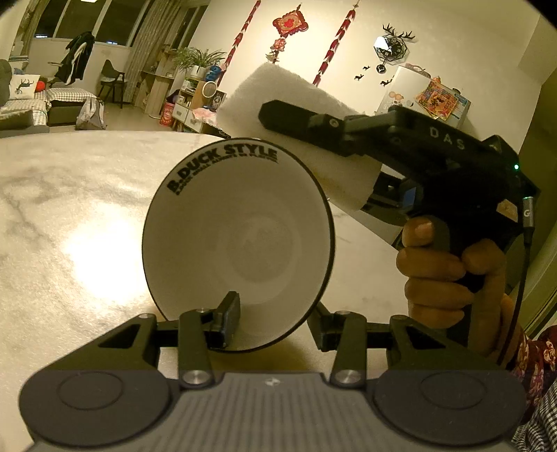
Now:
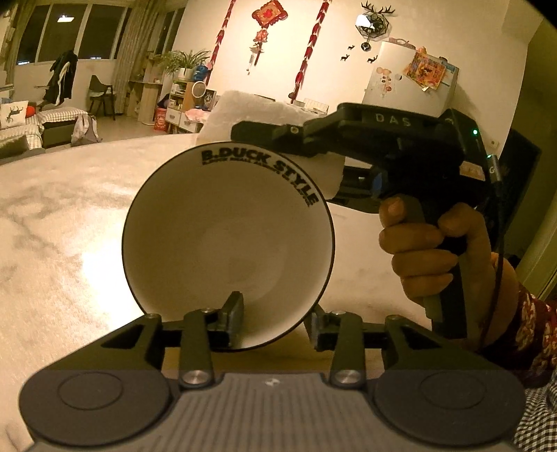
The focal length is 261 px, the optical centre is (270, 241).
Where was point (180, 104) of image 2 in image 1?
[189, 102]
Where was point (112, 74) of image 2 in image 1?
[126, 62]
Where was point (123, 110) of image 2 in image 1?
[132, 99]
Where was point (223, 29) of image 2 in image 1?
[242, 32]
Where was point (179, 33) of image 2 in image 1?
[198, 30]
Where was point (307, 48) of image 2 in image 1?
[323, 62]
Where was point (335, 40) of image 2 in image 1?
[351, 59]
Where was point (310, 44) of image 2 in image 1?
[326, 59]
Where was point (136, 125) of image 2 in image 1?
[143, 117]
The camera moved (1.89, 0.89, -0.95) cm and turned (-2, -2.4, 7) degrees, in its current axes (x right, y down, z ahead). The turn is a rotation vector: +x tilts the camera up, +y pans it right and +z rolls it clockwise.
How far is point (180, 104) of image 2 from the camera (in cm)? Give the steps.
Match in image 1: (189, 102)
Lens distortion: too large to triangulate
Estimated depth: about 299.5 cm
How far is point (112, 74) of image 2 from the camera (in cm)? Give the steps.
Match in image 1: (126, 62)
Lens distortion: too large to triangulate
Estimated depth: about 310.8 cm
